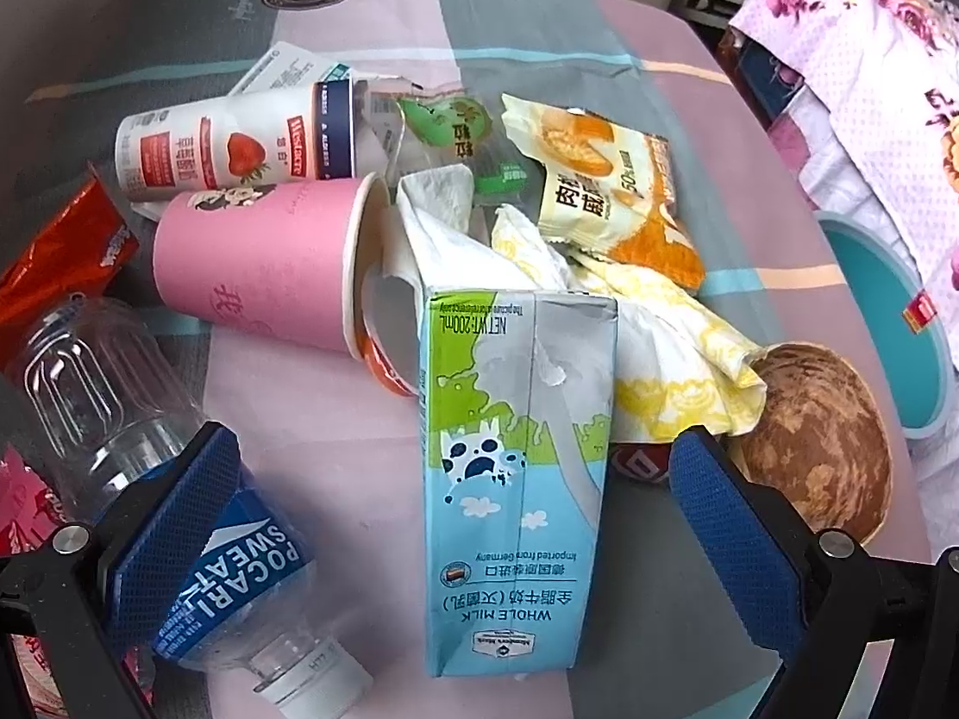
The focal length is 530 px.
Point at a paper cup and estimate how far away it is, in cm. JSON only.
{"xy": [275, 263], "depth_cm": 17.4}
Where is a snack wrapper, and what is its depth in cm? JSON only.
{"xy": [611, 189], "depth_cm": 24.9}
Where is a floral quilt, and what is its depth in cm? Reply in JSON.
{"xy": [864, 53], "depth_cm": 49.2}
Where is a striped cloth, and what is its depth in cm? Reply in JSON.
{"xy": [155, 53], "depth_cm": 32.8}
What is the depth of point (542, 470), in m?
0.131
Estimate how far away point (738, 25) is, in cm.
73.4
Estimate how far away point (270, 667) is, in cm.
11.4
